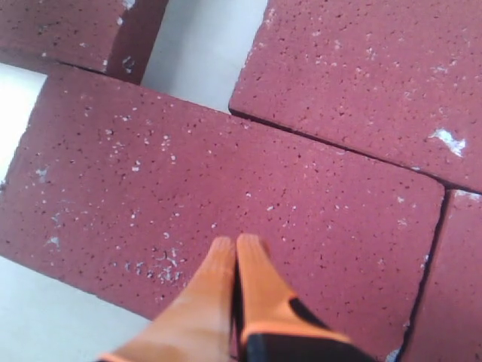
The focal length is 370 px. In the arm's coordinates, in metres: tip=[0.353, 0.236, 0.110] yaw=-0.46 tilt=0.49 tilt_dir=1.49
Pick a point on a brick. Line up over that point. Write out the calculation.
Brick: pixel (447, 331)
Spot straight below the gripper: (263, 240)
Offset right in the picture ≈ 0.088 m
Offset up in the picture ≈ -0.039 m
Picture right, in the arm's axes = (cos(yaw), sin(yaw)) = (cos(-0.46), sin(-0.46)) = (0.896, -0.444)
Picture up, in the arm's axes = (-sin(yaw), cos(yaw)) = (0.444, 0.896)
Move = offset right · picture right + offset up · picture up = 0.088 · (0.896, -0.444) + (-0.039) · (0.444, 0.896) = (0.062, -0.074) m
New position = tip + move = (0.353, 0.236) + (0.062, -0.074) = (0.415, 0.162) m
Length of the move = √(0.062² + (-0.074)²) = 0.097 m
Already lined up (within 0.02 m)? 0.097 ≥ 0.02, so no
